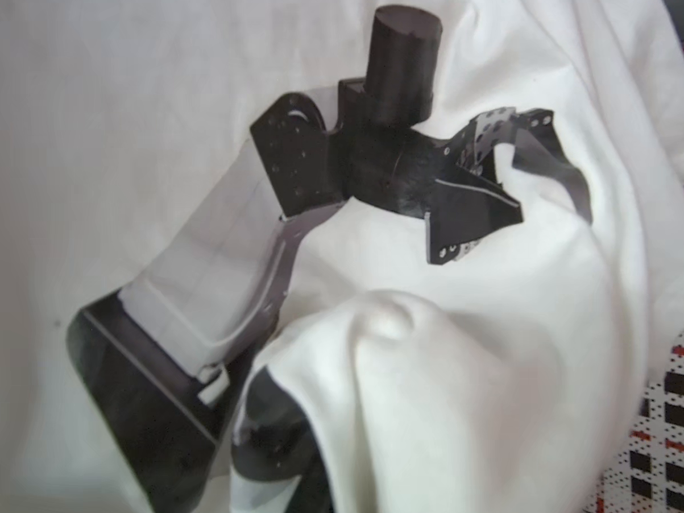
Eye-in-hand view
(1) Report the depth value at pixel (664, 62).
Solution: Close to 22 cm.
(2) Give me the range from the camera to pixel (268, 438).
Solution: 8 cm.
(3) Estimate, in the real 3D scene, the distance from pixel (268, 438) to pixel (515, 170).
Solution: I'd say 14 cm.
